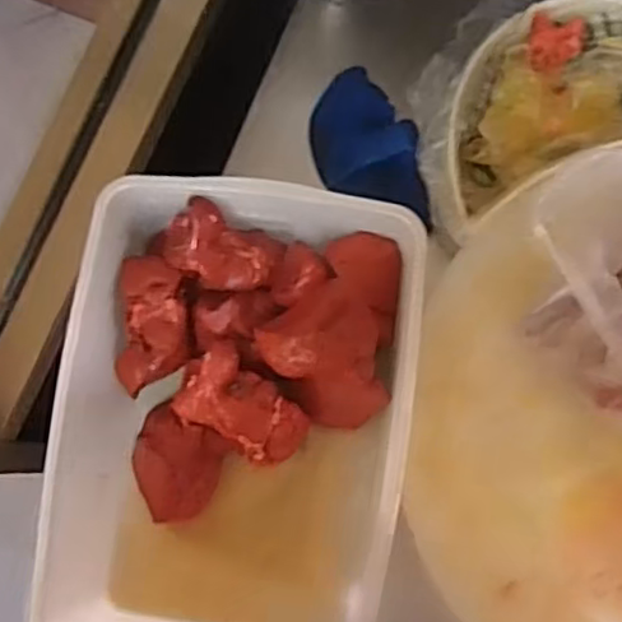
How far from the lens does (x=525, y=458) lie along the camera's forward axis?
0.610m

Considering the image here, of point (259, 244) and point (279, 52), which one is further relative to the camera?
point (279, 52)

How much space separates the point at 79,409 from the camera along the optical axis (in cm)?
63.0

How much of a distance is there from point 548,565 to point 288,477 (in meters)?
0.236

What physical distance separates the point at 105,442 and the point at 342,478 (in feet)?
0.685

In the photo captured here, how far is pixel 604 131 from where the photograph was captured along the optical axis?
672 millimetres

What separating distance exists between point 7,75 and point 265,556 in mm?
1326

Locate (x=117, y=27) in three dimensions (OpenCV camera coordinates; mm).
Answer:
(-152, -219, 664)

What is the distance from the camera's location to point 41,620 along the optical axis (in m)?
0.586

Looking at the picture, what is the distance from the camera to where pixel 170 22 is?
2.202 feet

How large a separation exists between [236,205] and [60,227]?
14.0cm

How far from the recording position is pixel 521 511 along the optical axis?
602 millimetres

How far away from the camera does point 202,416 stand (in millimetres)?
656

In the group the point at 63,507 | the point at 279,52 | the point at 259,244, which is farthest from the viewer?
the point at 279,52

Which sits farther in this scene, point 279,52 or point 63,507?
point 279,52

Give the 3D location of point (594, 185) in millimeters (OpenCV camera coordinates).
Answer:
(195, -83, 547)

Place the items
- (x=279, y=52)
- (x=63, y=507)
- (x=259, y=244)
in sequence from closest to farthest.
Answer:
(x=63, y=507) → (x=259, y=244) → (x=279, y=52)

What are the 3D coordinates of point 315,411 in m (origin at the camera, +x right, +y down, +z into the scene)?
(0.004, 0.092, 0.698)

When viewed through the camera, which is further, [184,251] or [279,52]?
[279,52]

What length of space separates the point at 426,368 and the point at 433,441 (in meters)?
0.059

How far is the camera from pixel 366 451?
69.0cm

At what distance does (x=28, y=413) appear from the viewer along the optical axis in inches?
24.97

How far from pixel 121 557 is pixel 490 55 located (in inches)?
20.88
